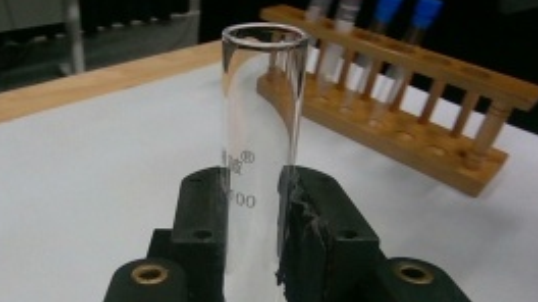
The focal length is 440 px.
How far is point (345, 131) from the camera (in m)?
0.411
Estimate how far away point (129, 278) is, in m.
0.070
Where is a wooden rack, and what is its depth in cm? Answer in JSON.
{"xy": [461, 160], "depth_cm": 36.7}
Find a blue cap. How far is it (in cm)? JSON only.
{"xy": [428, 7], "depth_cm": 34.0}
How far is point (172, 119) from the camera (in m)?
0.413
